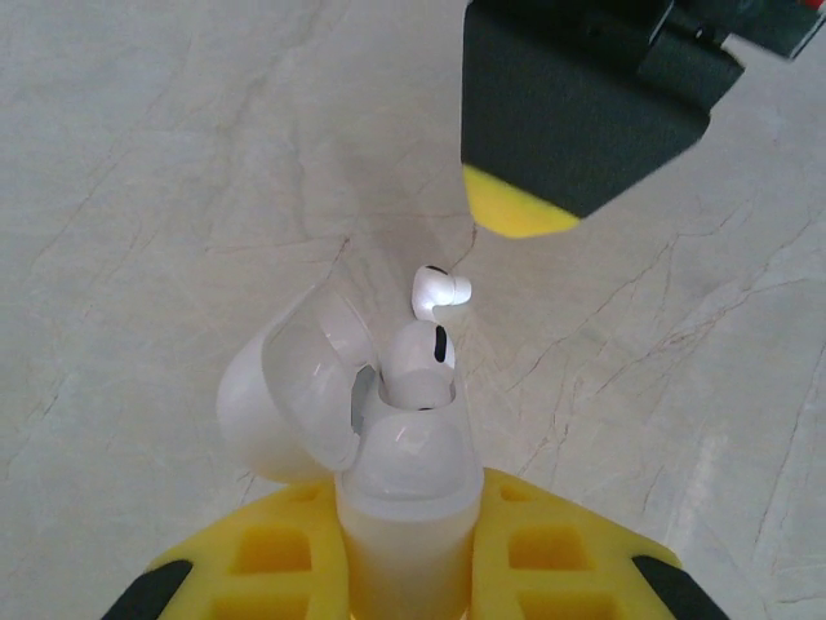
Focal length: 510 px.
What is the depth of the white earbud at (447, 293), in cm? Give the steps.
Actual size: about 2.4 cm
Edge pixels: (412, 293), (470, 293)
Size in pixels = 470 - 412 = 58 px
Distance from the camera = focal length * actual size / size in pixels = 510 * 2.4 / 58 = 21.1 cm
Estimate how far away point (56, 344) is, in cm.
19.2
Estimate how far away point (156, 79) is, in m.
0.24
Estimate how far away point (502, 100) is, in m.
0.12
